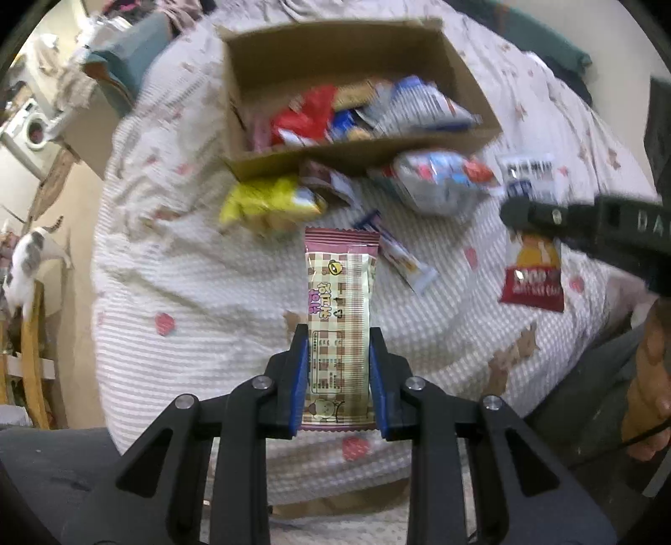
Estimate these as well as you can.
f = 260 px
**Tell me the distance between the camera and the point at (456, 387).**
about 20.2 centimeters

**Figure out whether the point at (366, 333) or the open cardboard box at (269, 55) is nearer the camera.**
the point at (366, 333)

**Camera distance of the yellow packet at (269, 203)?**
about 20.8 centimeters

